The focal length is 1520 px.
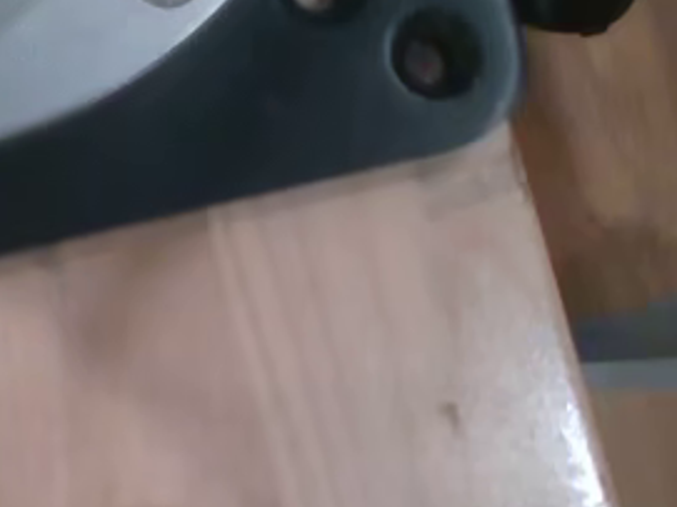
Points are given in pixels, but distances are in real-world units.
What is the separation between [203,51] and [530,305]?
0.057m

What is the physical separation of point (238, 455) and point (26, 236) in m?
0.042

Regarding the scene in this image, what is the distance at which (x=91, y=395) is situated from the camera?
7.29 inches

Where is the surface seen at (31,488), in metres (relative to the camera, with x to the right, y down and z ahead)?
(-0.037, 0.028, 0.182)

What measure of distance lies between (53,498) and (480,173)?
69 millimetres

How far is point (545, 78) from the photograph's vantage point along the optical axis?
1.032 meters

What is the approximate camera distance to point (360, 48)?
0.643ft

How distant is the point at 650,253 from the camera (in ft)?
3.441

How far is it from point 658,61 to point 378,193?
2.928 feet

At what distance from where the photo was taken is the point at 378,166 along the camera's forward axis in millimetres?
195

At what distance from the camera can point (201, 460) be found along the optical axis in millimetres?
188

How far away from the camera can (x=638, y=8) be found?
3.462 ft

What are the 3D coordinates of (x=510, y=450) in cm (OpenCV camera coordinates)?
(2.2, 2.5, 20.1)

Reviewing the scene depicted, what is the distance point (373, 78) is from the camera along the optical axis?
0.196 m

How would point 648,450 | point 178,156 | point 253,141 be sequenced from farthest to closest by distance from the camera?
point 648,450 → point 253,141 → point 178,156

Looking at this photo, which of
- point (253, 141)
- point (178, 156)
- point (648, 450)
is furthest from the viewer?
point (648, 450)

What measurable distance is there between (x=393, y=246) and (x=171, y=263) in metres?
0.029

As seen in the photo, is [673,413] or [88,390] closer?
[88,390]

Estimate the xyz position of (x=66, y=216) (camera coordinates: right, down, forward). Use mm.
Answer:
(-30, -4, 165)

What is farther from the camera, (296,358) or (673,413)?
(673,413)

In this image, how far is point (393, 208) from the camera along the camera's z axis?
199 mm

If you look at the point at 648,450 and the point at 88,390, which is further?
the point at 648,450
